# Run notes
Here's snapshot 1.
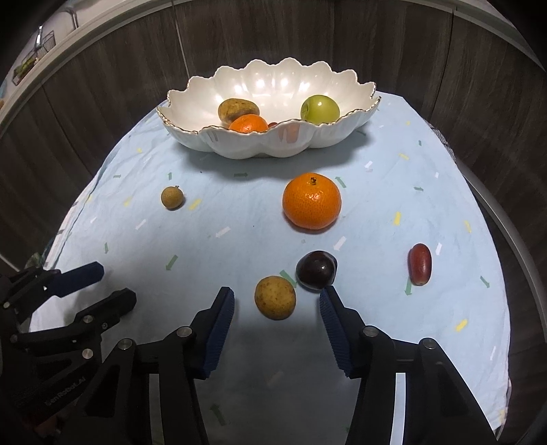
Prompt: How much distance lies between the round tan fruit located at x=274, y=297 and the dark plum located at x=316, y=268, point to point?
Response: ~31 millimetres

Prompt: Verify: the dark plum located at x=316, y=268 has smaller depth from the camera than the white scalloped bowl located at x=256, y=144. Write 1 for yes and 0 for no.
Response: 1

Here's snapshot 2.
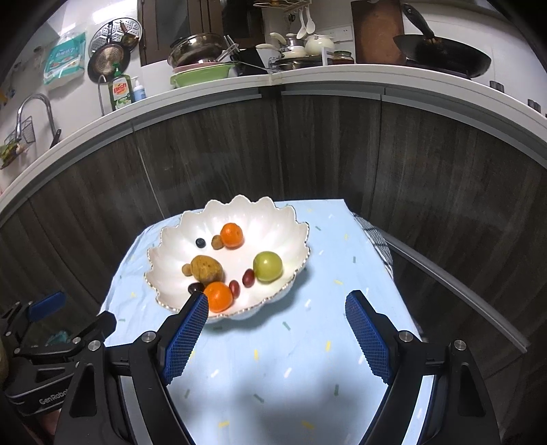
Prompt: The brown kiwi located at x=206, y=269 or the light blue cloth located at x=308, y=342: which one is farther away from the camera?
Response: the brown kiwi

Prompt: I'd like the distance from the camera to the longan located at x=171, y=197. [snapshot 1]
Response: ~182 millimetres

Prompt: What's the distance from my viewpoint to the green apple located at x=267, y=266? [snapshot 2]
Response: ~315 millimetres

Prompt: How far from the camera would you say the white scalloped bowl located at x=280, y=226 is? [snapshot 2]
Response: ~399 millimetres

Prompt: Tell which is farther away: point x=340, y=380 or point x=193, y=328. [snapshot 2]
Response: point x=340, y=380

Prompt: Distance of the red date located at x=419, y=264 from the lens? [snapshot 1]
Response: ~129 millimetres

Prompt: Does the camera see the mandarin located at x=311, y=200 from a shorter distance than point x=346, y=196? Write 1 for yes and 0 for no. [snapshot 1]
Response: 1

